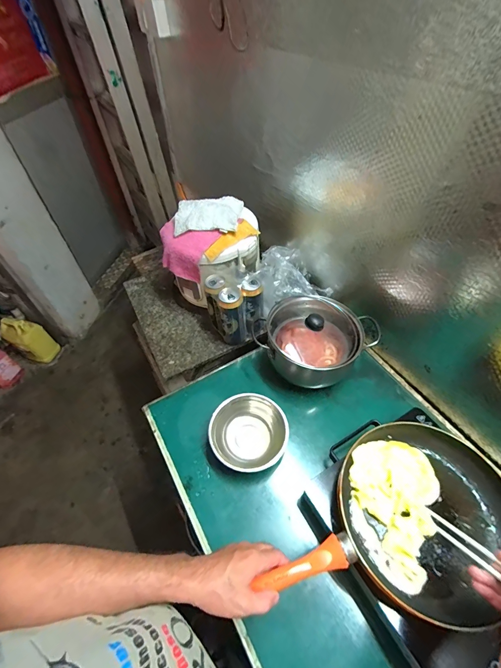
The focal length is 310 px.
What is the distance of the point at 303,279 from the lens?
947mm

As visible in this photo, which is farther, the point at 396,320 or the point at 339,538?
the point at 396,320

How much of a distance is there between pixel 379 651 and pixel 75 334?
6.724 feet

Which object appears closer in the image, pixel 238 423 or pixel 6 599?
pixel 6 599

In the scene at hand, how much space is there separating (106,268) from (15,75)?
1132mm

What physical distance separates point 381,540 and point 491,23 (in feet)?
2.449

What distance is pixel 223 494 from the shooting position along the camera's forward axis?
618 mm

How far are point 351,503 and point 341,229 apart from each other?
614 mm

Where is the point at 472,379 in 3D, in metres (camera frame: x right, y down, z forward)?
(0.457, 0.094, 0.628)

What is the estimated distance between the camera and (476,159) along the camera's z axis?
1.495 feet

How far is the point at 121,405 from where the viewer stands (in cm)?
162.6

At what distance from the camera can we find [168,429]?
2.307ft

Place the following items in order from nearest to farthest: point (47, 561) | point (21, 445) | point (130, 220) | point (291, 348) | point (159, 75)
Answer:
point (47, 561), point (291, 348), point (159, 75), point (21, 445), point (130, 220)

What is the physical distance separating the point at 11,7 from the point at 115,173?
30.24 inches

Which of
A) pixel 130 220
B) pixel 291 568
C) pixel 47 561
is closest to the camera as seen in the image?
pixel 47 561

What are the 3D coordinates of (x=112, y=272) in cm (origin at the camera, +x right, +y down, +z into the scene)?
(-100.1, -44.9, 221.7)

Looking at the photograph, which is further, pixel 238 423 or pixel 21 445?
pixel 21 445

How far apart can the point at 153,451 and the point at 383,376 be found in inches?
46.23

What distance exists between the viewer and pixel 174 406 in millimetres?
737

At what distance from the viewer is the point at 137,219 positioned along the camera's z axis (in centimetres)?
243.3

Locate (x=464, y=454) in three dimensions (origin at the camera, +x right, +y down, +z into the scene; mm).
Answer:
(400, 226, 570)

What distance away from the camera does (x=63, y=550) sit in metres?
0.360

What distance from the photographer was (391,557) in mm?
486
